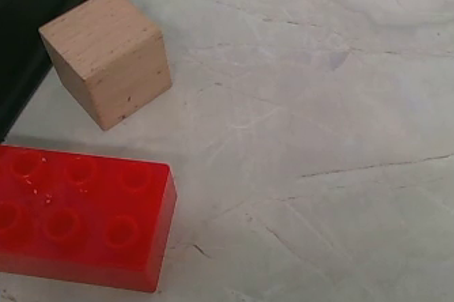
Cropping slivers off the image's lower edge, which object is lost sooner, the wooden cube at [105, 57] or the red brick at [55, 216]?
the red brick
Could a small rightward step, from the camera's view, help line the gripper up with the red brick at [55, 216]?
no
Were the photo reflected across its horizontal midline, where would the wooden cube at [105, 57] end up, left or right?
left
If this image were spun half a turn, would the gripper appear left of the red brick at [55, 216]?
yes
